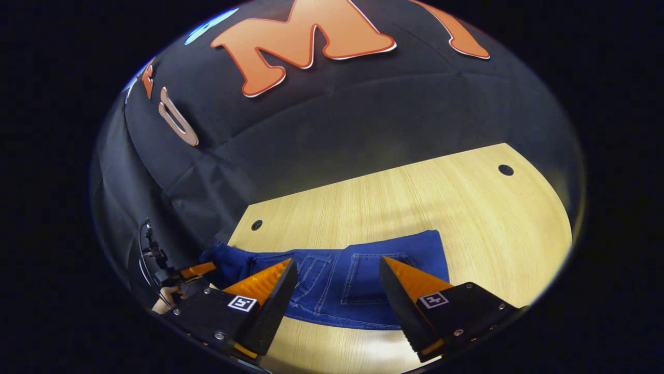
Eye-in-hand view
The difference in camera distance, the surface at (405, 142) minus the desk at (467, 207), is 4 in.
From the lens, the surface at (231, 141) is about 16 in away.
Measured from the camera, the surface at (362, 116) is 14 in away.
The surface at (241, 188) is at a depth of 23 in.
